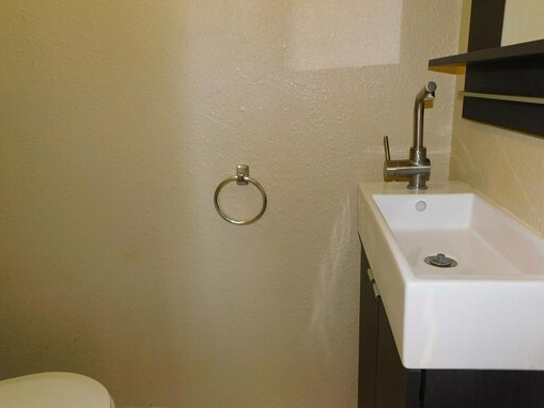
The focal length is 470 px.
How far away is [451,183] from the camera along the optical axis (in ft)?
4.71

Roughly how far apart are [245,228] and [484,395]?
0.96m

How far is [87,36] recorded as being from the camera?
1479mm

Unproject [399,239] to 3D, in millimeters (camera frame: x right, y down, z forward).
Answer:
(344, 97, 1253)

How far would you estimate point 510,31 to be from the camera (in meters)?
1.10

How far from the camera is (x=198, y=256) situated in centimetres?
165

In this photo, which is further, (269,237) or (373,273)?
(269,237)

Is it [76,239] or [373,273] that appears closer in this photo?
[373,273]

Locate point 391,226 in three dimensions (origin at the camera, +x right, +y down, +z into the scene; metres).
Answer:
(0.34, 0.07, 1.33)

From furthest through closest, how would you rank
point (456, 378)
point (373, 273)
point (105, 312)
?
point (105, 312) > point (373, 273) > point (456, 378)

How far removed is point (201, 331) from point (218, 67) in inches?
36.8

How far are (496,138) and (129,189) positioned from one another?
1.14 metres

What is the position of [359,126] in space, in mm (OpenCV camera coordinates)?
(283, -250, 1501)

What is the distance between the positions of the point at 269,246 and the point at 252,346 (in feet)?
1.30

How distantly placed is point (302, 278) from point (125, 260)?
63cm

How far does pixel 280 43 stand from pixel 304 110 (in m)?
0.22

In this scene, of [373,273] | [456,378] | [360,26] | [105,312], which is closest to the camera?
[456,378]

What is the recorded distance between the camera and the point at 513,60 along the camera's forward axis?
3.31 ft

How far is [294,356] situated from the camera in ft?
5.64

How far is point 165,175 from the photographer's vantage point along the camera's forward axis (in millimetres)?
1574

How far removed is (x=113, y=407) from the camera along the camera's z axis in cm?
133

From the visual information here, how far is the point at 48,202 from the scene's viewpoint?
1.63 m

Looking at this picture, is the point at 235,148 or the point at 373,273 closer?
the point at 373,273
